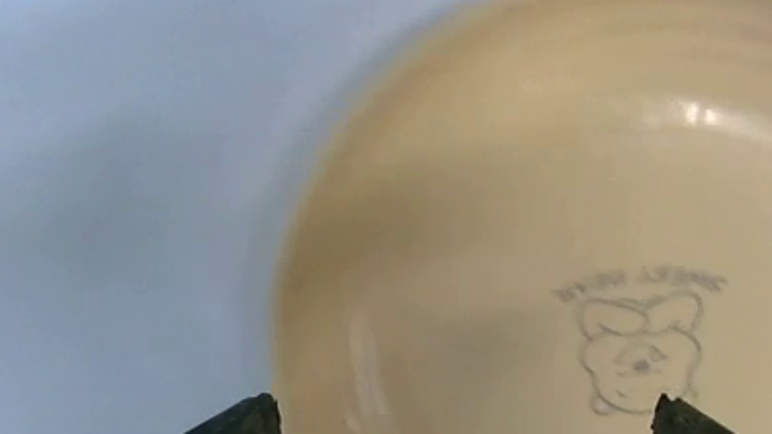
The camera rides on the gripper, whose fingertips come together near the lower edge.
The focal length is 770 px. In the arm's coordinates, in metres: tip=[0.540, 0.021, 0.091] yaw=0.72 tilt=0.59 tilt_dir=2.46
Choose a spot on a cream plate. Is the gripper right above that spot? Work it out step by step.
Cream plate: at (722, 182)
Going straight down, the gripper lands at: (500, 319)
Offset right in the image ≈ 0.057 m
Offset up in the image ≈ 0.038 m
Image right, in the arm's axes = (cos(yaw), sin(yaw)) = (cos(0.72), sin(0.72)) = (0.752, 0.659)
Image up, in the arm's axes = (-sin(yaw), cos(yaw)) = (-0.659, 0.752)
Move = offset right × image right + offset up × image up = 0.057 × (0.752, 0.659) + 0.038 × (-0.659, 0.752) = (0.018, 0.066) m
Target = tip + move = (0.540, 0.021) + (0.018, 0.066) = (0.558, 0.087) m
Length of the move = √(0.018² + 0.066²) = 0.068 m
Lined up (within 0.02 m)? 0.068 ≥ 0.02, so no
